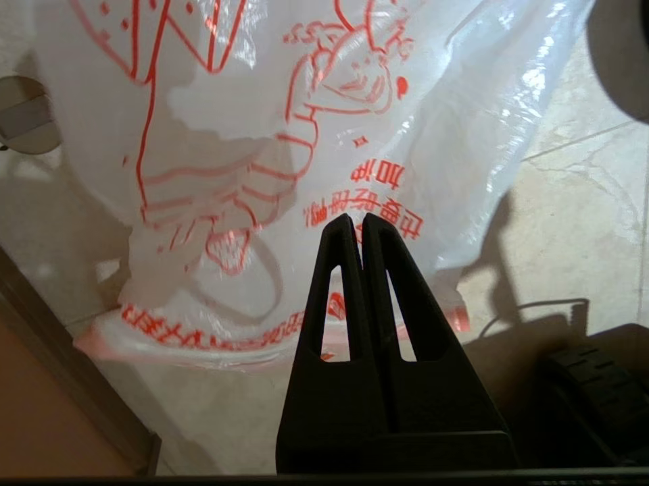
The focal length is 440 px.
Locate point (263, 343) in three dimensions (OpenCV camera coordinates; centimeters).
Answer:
(-5.1, 8.2, 36.0)

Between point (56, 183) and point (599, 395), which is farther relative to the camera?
point (599, 395)

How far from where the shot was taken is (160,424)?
1.584 feet

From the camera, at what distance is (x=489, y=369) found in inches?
21.65

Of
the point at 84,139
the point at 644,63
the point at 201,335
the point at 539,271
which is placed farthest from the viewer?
the point at 539,271

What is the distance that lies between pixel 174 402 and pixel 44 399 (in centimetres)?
14.1

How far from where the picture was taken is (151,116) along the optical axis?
0.888 ft

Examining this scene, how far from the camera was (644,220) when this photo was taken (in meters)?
0.490

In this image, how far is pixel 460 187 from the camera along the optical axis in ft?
1.081

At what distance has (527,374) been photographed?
56.5 centimetres

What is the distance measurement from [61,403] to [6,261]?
0.130 meters

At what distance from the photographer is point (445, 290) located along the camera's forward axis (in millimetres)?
385

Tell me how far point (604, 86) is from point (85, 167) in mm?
449

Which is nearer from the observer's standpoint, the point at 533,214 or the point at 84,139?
the point at 84,139

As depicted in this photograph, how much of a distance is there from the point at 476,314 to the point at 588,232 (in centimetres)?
14.9

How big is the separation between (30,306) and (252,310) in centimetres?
19.9

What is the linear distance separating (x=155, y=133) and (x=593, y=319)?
0.539 metres

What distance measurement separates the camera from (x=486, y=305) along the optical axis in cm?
50.3

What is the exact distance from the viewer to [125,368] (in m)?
0.438

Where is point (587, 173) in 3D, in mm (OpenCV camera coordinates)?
(266, -71, 450)

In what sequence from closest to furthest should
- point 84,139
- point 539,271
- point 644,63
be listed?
point 84,139, point 644,63, point 539,271

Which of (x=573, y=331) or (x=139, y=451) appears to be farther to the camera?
(x=573, y=331)

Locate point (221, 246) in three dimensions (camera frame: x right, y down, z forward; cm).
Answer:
(-7.6, 0.3, 32.3)
